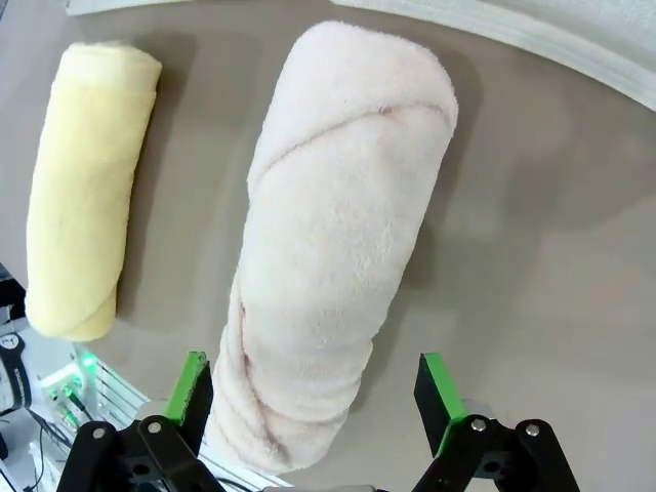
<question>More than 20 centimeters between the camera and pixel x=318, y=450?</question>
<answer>no</answer>
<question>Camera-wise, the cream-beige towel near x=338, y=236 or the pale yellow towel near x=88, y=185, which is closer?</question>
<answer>the cream-beige towel</answer>
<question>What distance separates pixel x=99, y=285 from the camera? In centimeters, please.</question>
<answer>22.8 centimeters</answer>
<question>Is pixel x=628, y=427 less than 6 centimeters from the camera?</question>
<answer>no</answer>
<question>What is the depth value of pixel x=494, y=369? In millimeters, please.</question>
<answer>184 millimeters</answer>
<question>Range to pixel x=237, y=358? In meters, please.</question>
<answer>0.158 meters</answer>
